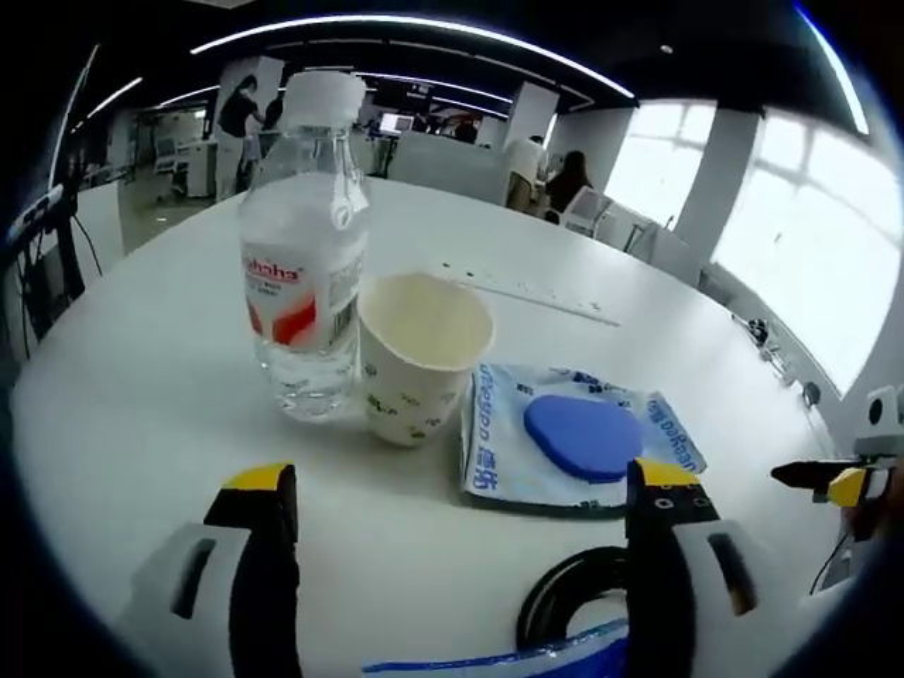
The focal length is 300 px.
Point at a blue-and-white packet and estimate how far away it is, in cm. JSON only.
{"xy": [506, 469], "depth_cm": 16.2}
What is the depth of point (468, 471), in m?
0.148
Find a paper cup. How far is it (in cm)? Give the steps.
Pixel: (425, 325)
Endpoints: (423, 275), (432, 433)
Size in the image = √((432 − 423)² + (433 − 275)²) = 158 px
Actual size ≈ 8.7 cm
Distance from the camera = focal length × actual size ÷ size in the image = 300 × 8.7 ÷ 158 = 16.5 cm
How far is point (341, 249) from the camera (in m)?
0.105
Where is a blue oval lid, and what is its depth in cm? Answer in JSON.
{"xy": [591, 438], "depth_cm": 19.2}
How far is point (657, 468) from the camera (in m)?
0.091
